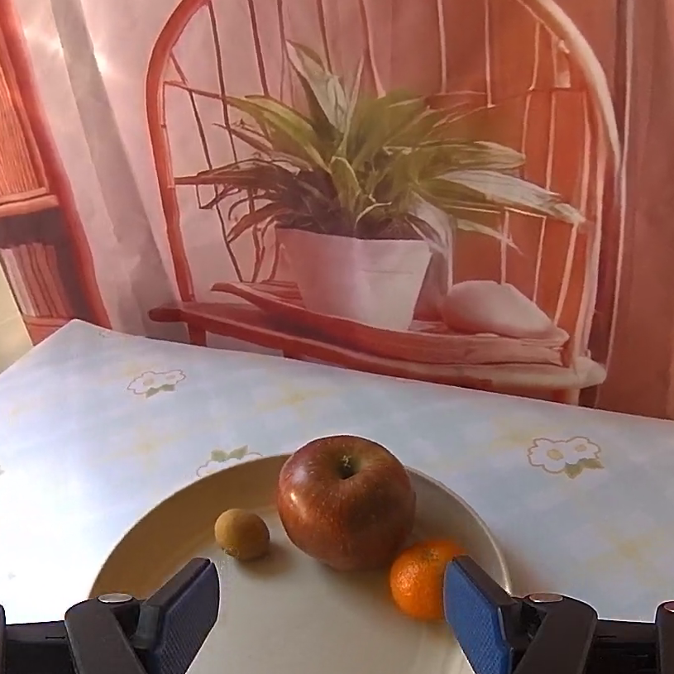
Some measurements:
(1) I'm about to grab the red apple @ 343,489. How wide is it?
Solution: Something like 0.062 m.
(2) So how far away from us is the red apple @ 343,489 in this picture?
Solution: 0.265 m.
